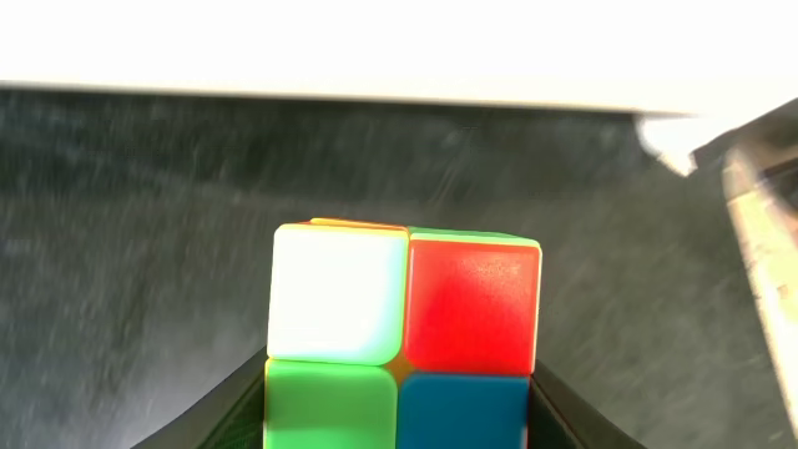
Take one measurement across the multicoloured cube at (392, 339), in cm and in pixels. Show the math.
Physical span ≈ 5.1 cm
Endpoints: (268, 331), (534, 349)
Span in pixels = √((534 - 268)² + (349 - 331)²) = 267 px
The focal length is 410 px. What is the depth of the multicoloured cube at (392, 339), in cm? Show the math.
Depth = focal length × physical span / span in pixels = 410 × 5.1 / 267 = 7.8 cm
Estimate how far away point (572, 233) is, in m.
0.293
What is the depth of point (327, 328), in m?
0.077
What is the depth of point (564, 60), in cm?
22.0
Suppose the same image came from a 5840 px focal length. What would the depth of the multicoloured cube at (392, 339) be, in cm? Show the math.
Depth = focal length × physical span / span in pixels = 5840 × 5.1 / 267 = 111.6 cm
